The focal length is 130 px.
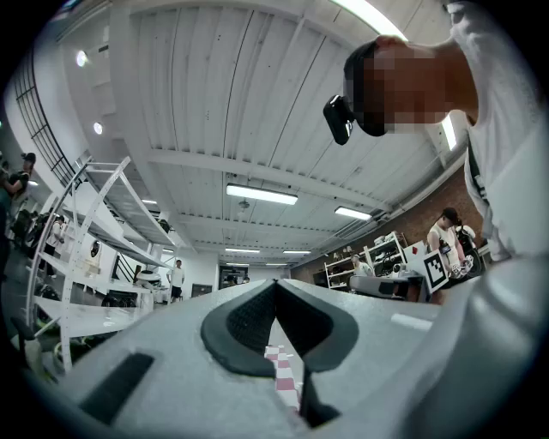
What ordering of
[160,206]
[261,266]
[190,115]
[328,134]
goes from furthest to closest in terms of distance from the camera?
[261,266]
[160,206]
[328,134]
[190,115]

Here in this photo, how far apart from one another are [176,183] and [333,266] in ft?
18.425

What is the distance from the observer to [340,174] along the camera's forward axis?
2.258 meters

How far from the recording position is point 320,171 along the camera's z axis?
218.3 centimetres

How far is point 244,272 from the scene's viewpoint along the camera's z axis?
5.312m

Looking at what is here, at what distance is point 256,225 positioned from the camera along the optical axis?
373.0 centimetres

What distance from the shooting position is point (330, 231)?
4.397 metres

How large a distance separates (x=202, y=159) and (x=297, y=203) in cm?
212.1

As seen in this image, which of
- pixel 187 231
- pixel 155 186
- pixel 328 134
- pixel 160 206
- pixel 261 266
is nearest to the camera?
pixel 328 134

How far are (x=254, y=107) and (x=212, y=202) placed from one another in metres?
2.165

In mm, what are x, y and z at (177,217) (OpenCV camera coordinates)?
(-2623, -4, 3037)

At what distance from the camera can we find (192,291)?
472.8 cm

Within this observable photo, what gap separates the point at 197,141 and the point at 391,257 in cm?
483.1

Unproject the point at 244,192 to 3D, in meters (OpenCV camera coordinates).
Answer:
(-0.480, -0.403, 2.027)

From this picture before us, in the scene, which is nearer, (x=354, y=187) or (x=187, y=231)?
(x=354, y=187)

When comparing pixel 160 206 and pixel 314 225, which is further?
pixel 314 225

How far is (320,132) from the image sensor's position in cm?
158.2

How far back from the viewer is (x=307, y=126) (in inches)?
59.53

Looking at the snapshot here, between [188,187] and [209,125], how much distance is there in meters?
1.420

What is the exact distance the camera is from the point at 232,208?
3.030 metres

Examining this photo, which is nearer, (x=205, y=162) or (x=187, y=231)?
(x=205, y=162)

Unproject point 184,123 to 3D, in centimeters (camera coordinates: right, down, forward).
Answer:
(-120.1, -126.5, 129.2)

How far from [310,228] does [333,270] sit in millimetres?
2104
